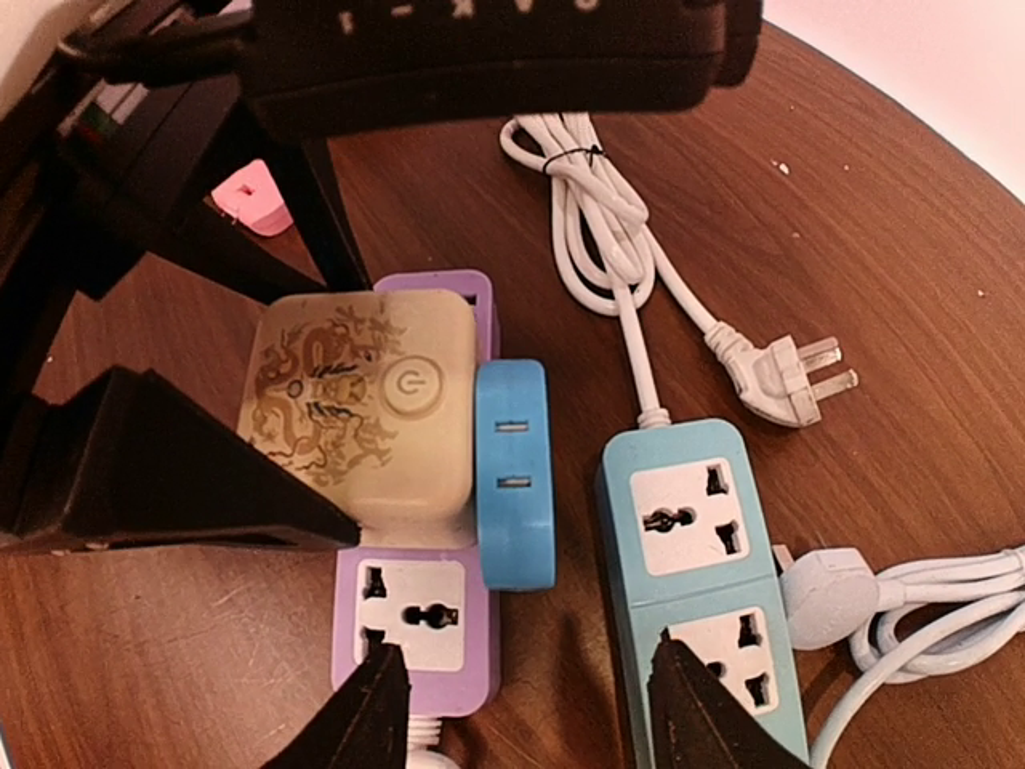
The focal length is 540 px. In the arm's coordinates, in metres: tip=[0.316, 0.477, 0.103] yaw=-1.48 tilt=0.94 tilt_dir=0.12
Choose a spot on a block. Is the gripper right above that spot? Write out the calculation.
Block: pixel (359, 399)
Where the gripper would land: (543, 669)
Offset right in the picture ≈ -0.035 m
Offset up in the picture ≈ 0.056 m
Picture right, in the arm's axes = (cos(yaw), sin(yaw)) = (cos(-1.48), sin(-1.48)) = (0.091, -0.996)
Picture up, in the arm's axes = (-sin(yaw), cos(yaw)) = (0.996, 0.091)
Move = offset right × picture right + offset up × picture up = -0.035 × (0.091, -0.996) + 0.056 × (0.996, 0.091) = (0.053, 0.040) m
Goal = tip + move = (0.316, 0.477) + (0.053, 0.040) = (0.369, 0.517) m
Distance to move = √(0.053² + 0.040²) = 0.066 m
Lined up (within 0.02 m)? 0.066 ≥ 0.02, so no
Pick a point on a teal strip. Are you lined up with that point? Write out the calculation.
Teal strip: pixel (695, 561)
Where the gripper would land: (543, 669)
Offset right in the picture ≈ 0.049 m
Offset up in the picture ≈ 0.030 m
Picture right, in the arm's axes = (cos(yaw), sin(yaw)) = (cos(-1.48), sin(-1.48)) = (0.091, -0.996)
Picture up, in the arm's axes = (-sin(yaw), cos(yaw)) = (0.996, 0.091)
Move = offset right × picture right + offset up × picture up = 0.049 × (0.091, -0.996) + 0.030 × (0.996, 0.091) = (0.034, -0.046) m
Goal = tip + move = (0.316, 0.477) + (0.034, -0.046) = (0.350, 0.431) m
Distance to move = √(0.034² + (-0.046)²) = 0.057 m
Lined up (within 0.02 m)? 0.057 ≥ 0.02, so no
